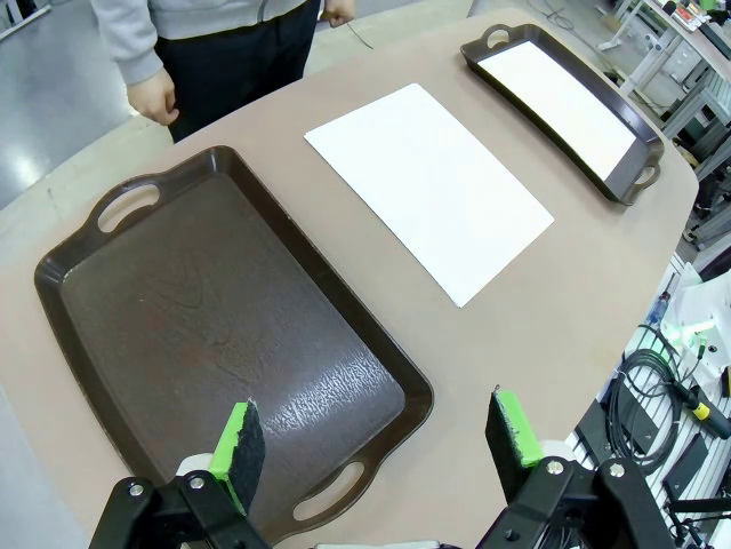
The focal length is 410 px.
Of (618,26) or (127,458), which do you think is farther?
(618,26)

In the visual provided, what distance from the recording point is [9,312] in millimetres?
363

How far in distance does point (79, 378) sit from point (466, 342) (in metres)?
0.42

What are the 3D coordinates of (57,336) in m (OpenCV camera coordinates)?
(-0.319, 0.064, 0.344)

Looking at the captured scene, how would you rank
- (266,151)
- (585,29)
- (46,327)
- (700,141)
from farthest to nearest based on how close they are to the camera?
(585,29) > (700,141) > (266,151) > (46,327)

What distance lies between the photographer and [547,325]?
47.9 cm

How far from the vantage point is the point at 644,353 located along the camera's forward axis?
648 millimetres

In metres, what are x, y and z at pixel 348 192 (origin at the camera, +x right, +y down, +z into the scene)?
(-0.017, -0.102, 0.498)

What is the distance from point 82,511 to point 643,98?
133.69 inches

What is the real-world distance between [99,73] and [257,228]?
1.98m

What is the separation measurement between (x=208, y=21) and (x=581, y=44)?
3114mm

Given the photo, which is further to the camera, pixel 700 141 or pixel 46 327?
pixel 700 141

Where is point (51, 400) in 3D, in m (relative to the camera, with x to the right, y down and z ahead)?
(-0.338, 0.136, 0.342)

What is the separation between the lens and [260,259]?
0.44 meters

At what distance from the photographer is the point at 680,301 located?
0.69 m

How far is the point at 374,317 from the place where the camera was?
1.374 feet

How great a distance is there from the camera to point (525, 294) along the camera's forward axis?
0.49 m

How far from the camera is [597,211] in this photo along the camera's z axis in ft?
1.87

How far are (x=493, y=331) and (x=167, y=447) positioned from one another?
1.243 feet

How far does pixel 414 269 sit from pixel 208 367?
0.826 feet

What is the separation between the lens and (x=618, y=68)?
2.52m

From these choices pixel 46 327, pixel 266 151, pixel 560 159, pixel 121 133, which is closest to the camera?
pixel 46 327

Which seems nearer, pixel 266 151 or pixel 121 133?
pixel 266 151
